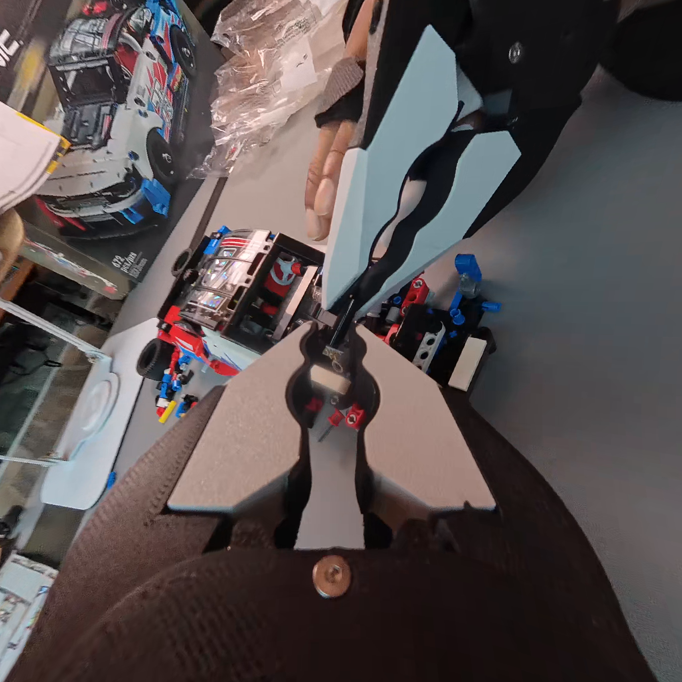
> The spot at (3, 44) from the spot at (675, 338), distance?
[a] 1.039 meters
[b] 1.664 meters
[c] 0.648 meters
c
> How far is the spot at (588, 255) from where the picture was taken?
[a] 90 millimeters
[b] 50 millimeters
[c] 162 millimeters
c
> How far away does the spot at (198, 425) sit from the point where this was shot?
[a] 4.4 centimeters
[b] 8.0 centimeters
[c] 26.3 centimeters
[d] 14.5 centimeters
b
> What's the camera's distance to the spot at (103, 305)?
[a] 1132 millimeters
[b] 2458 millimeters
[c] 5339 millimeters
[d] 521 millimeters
b
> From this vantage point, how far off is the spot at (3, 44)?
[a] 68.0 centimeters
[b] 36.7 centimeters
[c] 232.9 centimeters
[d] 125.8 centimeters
b
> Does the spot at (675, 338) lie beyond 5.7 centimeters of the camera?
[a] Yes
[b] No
a
